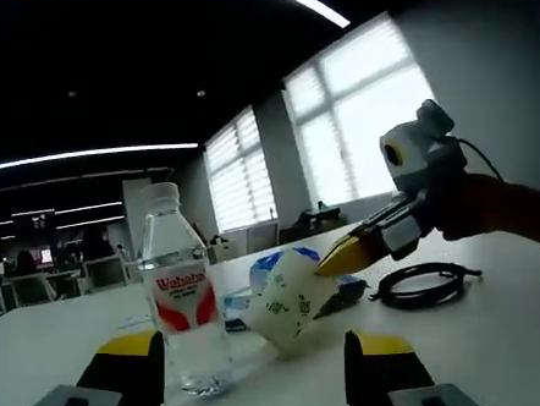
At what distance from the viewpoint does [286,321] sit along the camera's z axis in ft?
0.744

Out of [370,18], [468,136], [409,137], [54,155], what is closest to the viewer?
[409,137]

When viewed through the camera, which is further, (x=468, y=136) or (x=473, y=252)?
(x=468, y=136)

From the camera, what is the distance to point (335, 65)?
2904mm

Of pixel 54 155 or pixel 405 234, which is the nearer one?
pixel 405 234

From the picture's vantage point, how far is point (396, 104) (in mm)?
2412

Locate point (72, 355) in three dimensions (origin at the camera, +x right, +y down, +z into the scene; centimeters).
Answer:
(-27.5, 21.2, 23.2)

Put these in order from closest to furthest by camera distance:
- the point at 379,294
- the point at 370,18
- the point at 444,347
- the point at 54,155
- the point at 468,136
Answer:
the point at 444,347 < the point at 379,294 < the point at 468,136 < the point at 370,18 < the point at 54,155

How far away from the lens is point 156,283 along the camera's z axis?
0.167 metres

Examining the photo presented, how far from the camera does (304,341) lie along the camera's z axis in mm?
244

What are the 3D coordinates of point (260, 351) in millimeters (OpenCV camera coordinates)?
(-9, 156, 240)

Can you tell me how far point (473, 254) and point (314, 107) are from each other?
10.748 feet

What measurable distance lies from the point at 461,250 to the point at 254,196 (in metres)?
4.086

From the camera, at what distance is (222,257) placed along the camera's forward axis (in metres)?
3.346

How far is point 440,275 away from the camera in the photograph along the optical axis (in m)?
0.312

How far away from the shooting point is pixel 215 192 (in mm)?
5390

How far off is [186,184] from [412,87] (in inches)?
201.12

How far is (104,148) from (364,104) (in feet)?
13.486

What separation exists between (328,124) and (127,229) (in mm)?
4660

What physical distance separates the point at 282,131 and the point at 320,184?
0.993 meters

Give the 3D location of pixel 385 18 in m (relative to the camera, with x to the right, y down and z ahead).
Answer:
(1.355, -2.138, 2.202)

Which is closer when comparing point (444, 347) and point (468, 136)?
point (444, 347)

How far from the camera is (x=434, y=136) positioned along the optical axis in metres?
0.206
